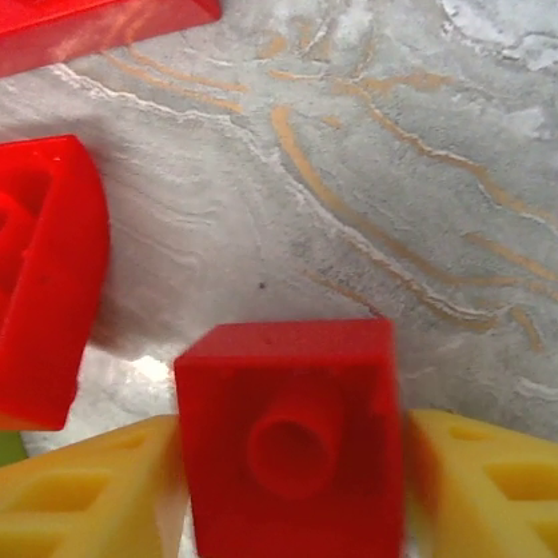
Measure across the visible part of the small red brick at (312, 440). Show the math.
True span ≈ 3.3 cm
Edge pixels: (181, 446), (399, 437)
Span in the image = √((399 - 181)² + (446 - 437)²) = 218 px
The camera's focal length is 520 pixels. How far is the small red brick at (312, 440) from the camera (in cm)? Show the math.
Depth = focal length × true span / span in the image = 520 × 3.3 / 218 = 7.9 cm
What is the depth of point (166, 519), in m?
0.075
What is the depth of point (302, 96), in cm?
9.1
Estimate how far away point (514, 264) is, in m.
0.087
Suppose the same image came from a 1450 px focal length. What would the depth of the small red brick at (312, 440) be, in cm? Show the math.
Depth = focal length × true span / span in the image = 1450 × 3.3 / 218 = 21.9 cm
